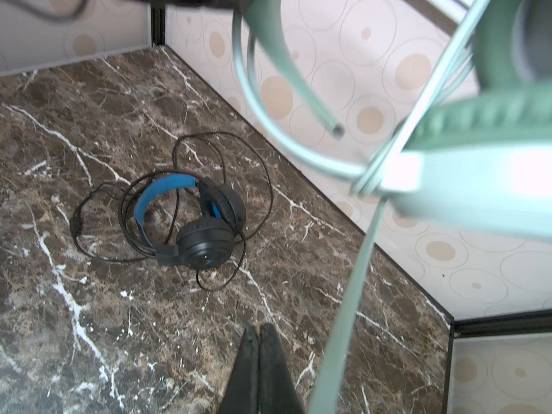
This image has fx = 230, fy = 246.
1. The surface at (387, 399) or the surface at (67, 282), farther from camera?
It would be the surface at (387, 399).
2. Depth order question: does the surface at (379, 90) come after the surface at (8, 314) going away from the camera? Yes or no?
Yes.
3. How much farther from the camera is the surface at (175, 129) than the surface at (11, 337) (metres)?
Roughly 0.271 m farther from the camera.
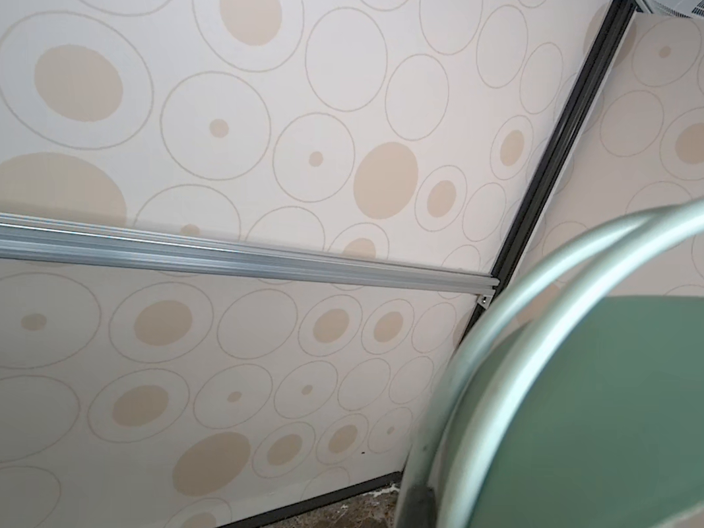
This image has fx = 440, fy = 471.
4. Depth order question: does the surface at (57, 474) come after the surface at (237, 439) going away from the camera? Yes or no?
No.
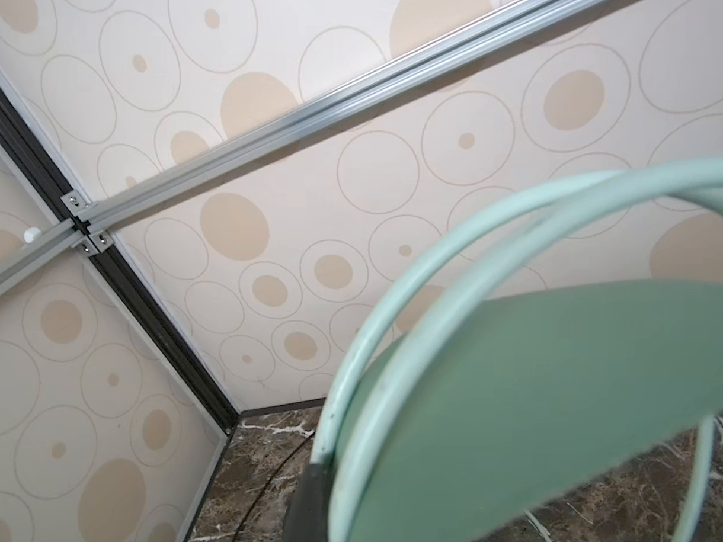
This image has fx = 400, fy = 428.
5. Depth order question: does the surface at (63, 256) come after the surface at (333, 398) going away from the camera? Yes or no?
Yes.
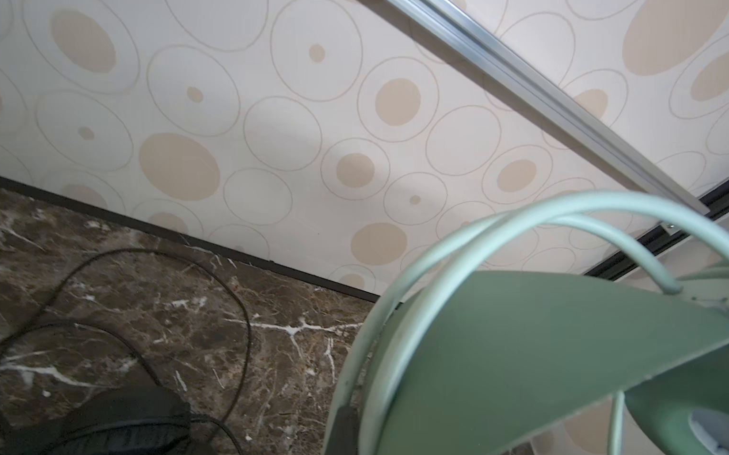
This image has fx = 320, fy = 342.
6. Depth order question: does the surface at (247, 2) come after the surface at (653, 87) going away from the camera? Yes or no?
No.
